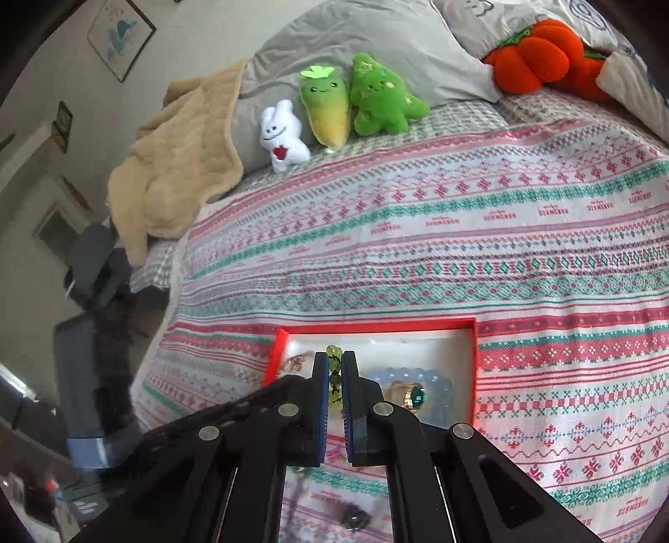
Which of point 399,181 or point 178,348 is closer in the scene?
point 399,181

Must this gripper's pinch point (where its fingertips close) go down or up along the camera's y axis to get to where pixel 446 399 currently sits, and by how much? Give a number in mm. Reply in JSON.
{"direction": "down", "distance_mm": 36}

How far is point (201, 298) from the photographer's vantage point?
0.46 meters

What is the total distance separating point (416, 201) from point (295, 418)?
0.30 meters

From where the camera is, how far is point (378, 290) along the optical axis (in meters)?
0.26

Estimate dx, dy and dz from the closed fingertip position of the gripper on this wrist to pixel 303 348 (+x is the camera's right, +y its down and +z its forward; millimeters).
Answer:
(-32, 15, 111)

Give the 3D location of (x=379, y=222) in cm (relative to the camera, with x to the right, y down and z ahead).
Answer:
(5.6, -9.1, 32.0)

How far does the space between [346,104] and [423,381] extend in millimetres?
567

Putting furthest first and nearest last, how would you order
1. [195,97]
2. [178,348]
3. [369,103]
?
[195,97] > [369,103] > [178,348]

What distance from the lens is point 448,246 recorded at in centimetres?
25.8

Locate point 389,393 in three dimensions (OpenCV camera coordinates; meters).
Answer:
(0.039, 0.073, 0.177)

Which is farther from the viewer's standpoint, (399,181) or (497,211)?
(399,181)

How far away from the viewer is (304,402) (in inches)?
3.41

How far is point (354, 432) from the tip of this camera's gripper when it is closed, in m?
0.06

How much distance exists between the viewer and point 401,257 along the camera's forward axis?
281 millimetres

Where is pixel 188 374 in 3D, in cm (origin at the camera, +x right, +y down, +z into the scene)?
(-22.5, 12.4, 33.5)

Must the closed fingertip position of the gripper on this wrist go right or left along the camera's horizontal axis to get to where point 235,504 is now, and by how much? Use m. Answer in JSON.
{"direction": "left", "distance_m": 0.024}

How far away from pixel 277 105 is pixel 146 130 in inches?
35.98

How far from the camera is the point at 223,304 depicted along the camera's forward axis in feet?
1.31

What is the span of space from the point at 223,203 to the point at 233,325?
358 millimetres

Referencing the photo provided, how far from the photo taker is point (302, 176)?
44.0 centimetres

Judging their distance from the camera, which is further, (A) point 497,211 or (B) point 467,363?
(A) point 497,211

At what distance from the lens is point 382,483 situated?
0.17m

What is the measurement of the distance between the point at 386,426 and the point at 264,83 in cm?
84.7

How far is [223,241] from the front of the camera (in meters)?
0.52

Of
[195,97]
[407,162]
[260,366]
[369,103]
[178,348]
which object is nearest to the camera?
[260,366]

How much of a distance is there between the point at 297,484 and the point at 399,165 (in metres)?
0.41
